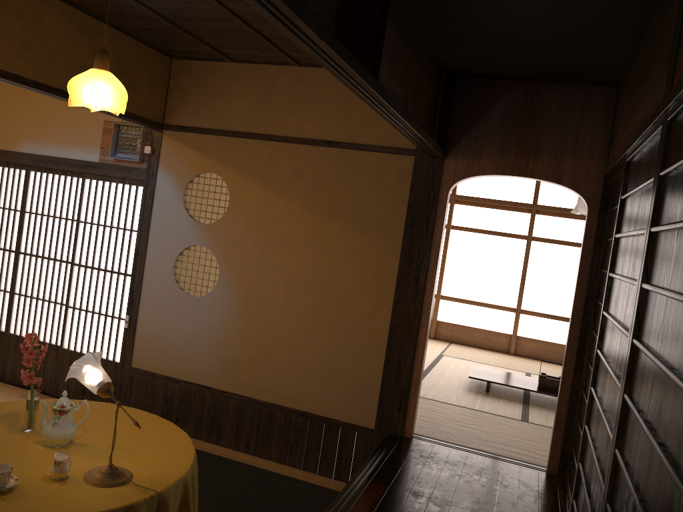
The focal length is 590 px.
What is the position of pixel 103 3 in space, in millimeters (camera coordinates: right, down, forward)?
(-1494, -1483, 3715)

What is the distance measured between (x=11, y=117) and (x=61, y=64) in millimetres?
2001

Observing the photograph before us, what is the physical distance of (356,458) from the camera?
171 inches

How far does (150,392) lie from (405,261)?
242cm

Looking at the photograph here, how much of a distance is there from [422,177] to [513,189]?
8.51 m

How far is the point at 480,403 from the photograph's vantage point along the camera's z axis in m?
5.39

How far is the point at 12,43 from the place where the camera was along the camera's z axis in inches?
137

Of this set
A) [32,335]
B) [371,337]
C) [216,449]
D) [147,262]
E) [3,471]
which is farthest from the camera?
[147,262]

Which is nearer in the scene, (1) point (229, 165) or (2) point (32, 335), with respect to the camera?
(2) point (32, 335)

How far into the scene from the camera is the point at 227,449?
4653 mm

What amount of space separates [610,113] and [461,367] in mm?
3756

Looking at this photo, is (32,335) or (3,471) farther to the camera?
(32,335)

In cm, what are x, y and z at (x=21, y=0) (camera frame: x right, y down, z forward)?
(-189, -141, 349)

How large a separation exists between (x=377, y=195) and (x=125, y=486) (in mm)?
2585

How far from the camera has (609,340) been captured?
2.70 metres

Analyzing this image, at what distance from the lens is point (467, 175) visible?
13.5 ft

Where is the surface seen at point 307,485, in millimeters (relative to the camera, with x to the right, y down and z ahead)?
(-241, 1759, 4224)

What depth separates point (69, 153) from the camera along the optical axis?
5216 mm

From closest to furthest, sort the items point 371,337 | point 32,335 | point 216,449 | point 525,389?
1. point 32,335
2. point 371,337
3. point 216,449
4. point 525,389

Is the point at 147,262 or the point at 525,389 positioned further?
the point at 525,389

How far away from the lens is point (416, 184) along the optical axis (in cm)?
423

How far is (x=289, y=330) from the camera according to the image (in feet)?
14.9

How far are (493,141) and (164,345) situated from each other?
3.06 metres
